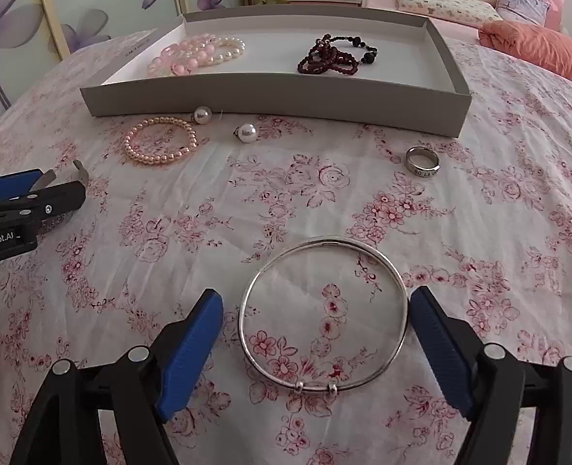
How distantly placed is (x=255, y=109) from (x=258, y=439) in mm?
192

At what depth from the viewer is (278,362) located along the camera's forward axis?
0.357 ft

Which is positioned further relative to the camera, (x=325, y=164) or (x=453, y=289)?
(x=325, y=164)

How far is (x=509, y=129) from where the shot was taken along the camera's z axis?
0.177 meters

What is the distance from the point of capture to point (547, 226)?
12.6 cm

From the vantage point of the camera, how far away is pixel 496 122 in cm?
18.2

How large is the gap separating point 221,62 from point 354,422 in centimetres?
30.4

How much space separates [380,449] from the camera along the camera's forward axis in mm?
85

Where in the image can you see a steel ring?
[422, 162]

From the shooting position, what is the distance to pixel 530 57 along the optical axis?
24.56 inches

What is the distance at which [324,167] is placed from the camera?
0.164 metres

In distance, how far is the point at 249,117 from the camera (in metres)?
0.199

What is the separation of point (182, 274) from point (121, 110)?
180 mm

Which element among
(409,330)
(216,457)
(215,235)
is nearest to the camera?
(216,457)

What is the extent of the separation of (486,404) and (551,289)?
10.7 cm

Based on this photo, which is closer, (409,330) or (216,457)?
(216,457)

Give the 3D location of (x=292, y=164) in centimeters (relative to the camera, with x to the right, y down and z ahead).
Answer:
(0.4, -3.9, 16.9)

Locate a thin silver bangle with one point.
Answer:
(323, 317)

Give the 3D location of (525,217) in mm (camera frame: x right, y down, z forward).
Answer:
(137, -6, 132)
